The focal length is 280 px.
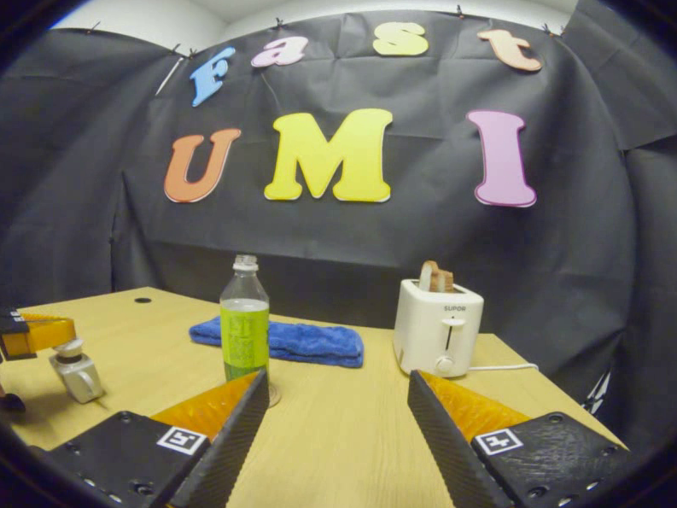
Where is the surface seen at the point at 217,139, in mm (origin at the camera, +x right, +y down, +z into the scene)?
(-432, -463, 823)

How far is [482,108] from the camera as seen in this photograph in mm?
588

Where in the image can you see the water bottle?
[244, 328]

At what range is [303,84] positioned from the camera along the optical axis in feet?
2.529

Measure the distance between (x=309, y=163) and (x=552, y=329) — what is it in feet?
2.760

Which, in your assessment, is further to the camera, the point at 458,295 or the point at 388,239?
the point at 388,239

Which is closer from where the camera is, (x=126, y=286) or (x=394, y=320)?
(x=394, y=320)

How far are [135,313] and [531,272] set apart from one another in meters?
1.014

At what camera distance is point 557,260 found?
0.519 m

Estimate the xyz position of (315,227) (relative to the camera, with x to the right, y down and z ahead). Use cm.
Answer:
(-6.0, -7.8, 70.2)

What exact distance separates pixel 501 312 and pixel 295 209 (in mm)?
617

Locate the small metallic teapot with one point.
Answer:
[79, 376]

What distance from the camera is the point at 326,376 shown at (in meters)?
0.410

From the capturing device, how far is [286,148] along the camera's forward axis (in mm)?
746

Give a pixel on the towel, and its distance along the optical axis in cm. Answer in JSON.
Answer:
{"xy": [298, 343], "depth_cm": 48.6}

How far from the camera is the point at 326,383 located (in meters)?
0.384

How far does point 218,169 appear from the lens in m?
0.800

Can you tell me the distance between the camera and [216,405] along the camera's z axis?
96 millimetres

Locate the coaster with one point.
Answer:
[274, 394]

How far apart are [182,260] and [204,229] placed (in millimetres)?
151

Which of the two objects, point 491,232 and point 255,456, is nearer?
point 255,456
